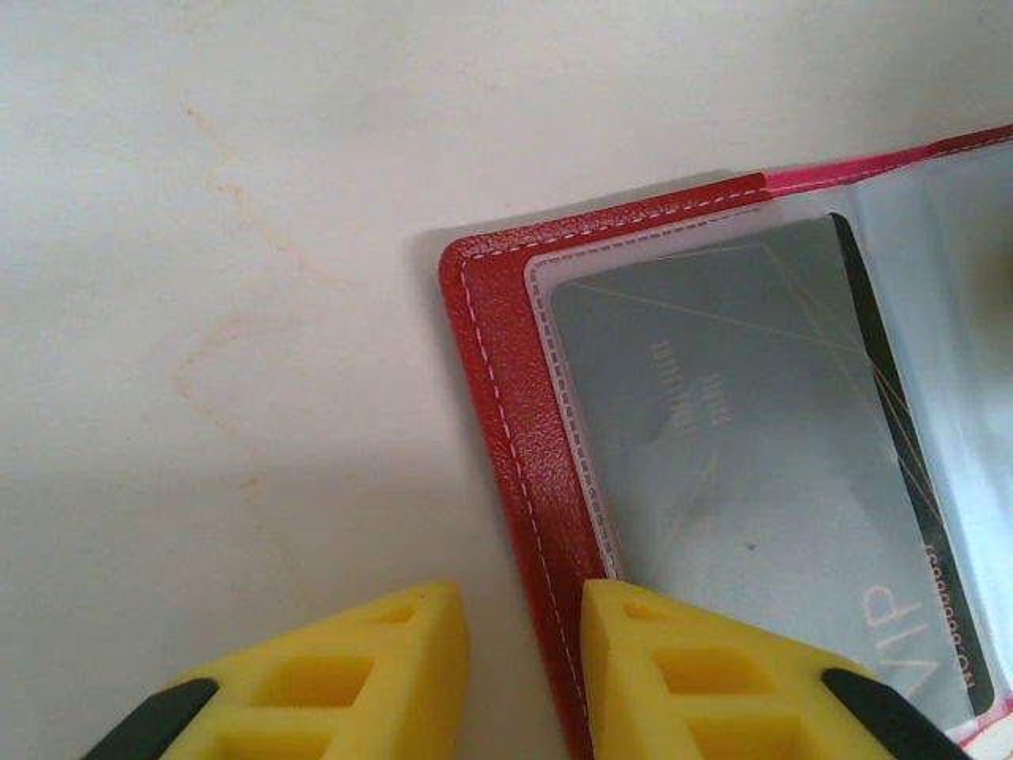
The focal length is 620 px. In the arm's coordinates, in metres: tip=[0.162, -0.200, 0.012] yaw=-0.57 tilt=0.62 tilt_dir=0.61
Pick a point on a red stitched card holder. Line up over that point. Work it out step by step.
Red stitched card holder: pixel (550, 482)
Going straight down, the gripper lands at: (517, 610)
Gap right in the image ≈ 0.004 m
Gap up in the image ≈ 0.019 m
Image right, in the arm's axes = (cos(yaw), sin(yaw)) = (cos(-0.57), sin(-0.57)) = (0.842, -0.540)
Image up, in the arm's axes = (-sin(yaw), cos(yaw)) = (0.540, 0.842)
Move = gap right × image right + gap up × image up = 0.004 × (0.842, -0.540) + 0.019 × (0.540, 0.842) = (0.014, 0.014) m
Target = tip + move = (0.162, -0.200) + (0.014, 0.014) = (0.176, -0.186) m
Distance to move = √(0.014² + 0.014²) = 0.01980 m
Already lined up (within 0.02 m)? 0.01980 < 0.02, so yes
